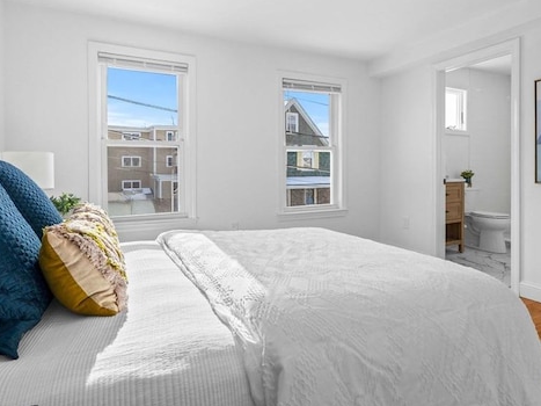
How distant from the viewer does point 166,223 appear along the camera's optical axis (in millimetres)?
3775

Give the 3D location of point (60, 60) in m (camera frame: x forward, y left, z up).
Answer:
(3.24, 1.85, 1.25)

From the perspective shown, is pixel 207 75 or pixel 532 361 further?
pixel 207 75

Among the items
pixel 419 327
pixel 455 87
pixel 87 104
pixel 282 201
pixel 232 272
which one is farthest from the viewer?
pixel 455 87

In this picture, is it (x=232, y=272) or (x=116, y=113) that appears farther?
(x=116, y=113)

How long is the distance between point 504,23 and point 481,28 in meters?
0.22

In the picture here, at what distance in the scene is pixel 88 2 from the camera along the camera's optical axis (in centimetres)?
305

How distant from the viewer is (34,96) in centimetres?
319

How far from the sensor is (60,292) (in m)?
1.23

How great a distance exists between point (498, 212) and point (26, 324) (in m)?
6.44

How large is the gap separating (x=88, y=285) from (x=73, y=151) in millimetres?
2529

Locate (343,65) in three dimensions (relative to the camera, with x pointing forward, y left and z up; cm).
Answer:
(460, -92, 174)

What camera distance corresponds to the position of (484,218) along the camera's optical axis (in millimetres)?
4982

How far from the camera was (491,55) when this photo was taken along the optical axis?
3.45 metres

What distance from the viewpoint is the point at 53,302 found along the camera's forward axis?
1.38m

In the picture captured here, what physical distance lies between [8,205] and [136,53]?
8.85 ft

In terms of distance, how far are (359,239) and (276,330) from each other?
139cm

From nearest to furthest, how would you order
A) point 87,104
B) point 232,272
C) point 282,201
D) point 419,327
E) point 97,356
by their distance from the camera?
point 97,356
point 419,327
point 232,272
point 87,104
point 282,201

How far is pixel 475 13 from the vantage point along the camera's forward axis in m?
3.24

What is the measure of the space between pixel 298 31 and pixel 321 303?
126 inches

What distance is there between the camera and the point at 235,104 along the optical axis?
3989 millimetres

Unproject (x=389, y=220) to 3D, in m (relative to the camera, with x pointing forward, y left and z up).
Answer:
(4.87, -1.55, -0.22)

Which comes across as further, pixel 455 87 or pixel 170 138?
pixel 455 87
